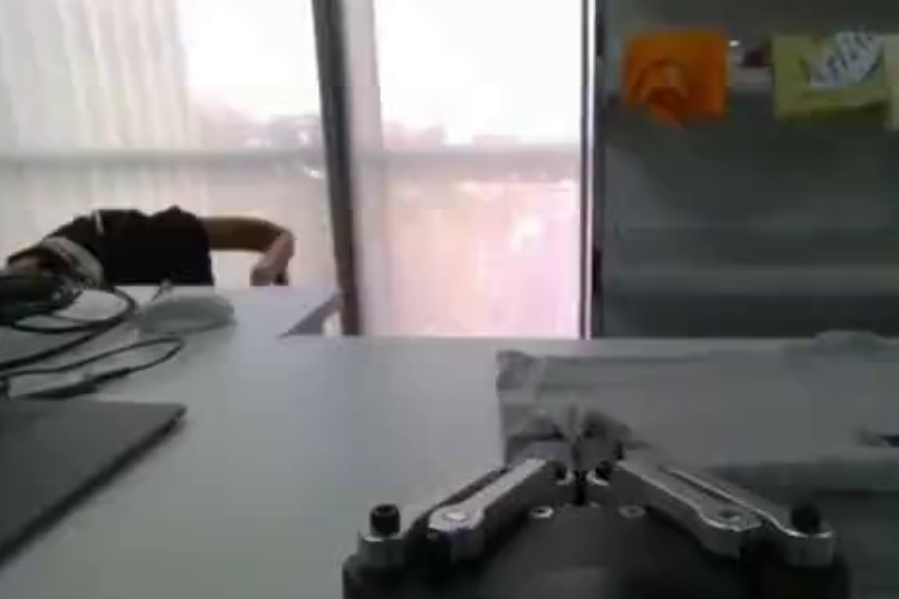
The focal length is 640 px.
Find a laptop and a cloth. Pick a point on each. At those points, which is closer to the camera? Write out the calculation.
Laptop: at (16, 454), depth ≈ 41.7 cm
Cloth: at (677, 64), depth ≈ 108.7 cm
Depths: 41.7 < 108.7
Closer: laptop
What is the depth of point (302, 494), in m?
0.388
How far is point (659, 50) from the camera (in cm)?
109.1
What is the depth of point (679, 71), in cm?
108.6
